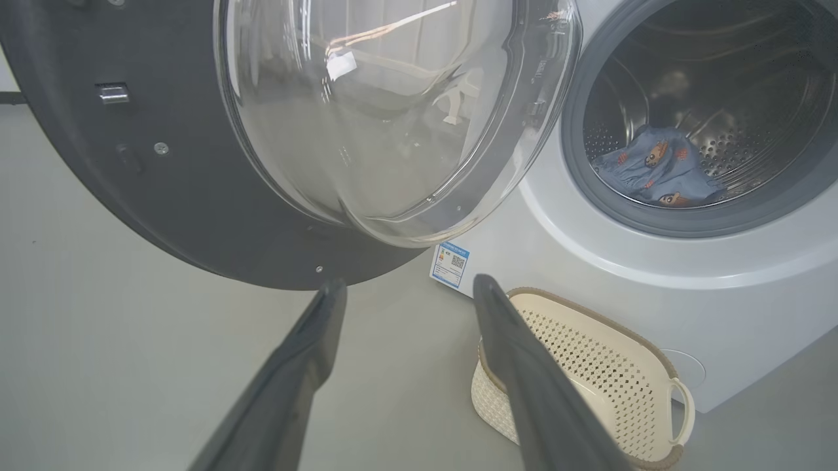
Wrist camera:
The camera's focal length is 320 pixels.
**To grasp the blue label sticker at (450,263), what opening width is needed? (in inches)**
2.7 in.

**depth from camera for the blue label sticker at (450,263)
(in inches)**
25.8 in.

